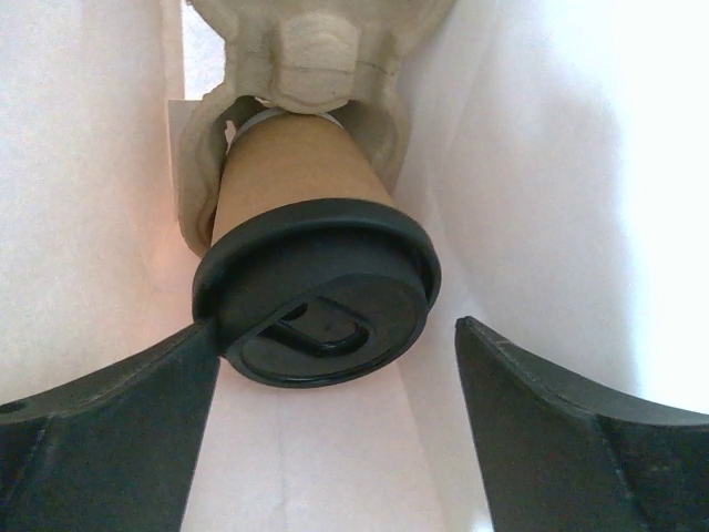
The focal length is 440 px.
**Tell me the distance between the point at (180, 450) and the point at (240, 319). Give it in m.**
0.038

**Please determine whether the point at (70, 464) is closer to the camera than the point at (240, 319).**
Yes.

**Quick one: depth of the point at (675, 484) (m)?**
0.051

**Which one is farther, camera-wise: the point at (43, 483) or the point at (290, 326)?**
point at (290, 326)

**How much distance separates the camera from the point at (54, 439) (m)?**
0.065

**How far does the point at (180, 450) lie from the point of view of this shot (m)?**
0.111

